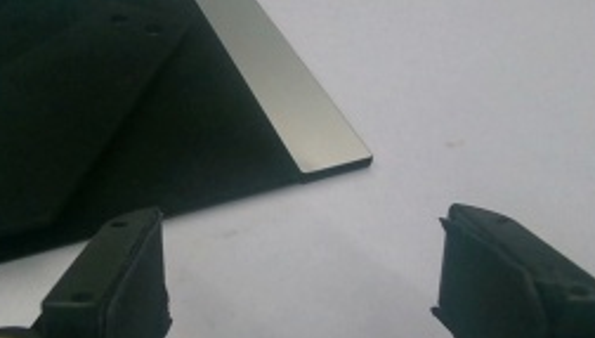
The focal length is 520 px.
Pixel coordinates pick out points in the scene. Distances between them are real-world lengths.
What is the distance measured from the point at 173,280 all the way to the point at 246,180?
45 millimetres

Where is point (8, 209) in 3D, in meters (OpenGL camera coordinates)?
(-0.085, -0.012, -0.145)

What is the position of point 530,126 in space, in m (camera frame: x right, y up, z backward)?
(0.096, 0.017, -0.221)

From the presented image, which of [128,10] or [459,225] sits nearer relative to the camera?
[459,225]

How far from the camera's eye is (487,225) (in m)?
0.088

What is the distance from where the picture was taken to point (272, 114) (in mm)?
204

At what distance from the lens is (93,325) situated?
0.063 meters

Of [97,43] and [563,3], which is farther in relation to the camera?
[563,3]

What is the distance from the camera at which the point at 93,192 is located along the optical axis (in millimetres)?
162

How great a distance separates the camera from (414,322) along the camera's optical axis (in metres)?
0.150

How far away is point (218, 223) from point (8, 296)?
0.213 feet

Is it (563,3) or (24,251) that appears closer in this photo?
(24,251)

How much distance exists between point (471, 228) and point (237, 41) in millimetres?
172

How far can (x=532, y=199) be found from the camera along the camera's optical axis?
19.2 centimetres

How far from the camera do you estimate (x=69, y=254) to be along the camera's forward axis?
148 mm

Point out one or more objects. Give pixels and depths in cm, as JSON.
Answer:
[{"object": "plate", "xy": [105, 114], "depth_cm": 18.1}]

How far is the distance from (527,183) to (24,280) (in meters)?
0.176

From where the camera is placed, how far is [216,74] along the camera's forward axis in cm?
21.5
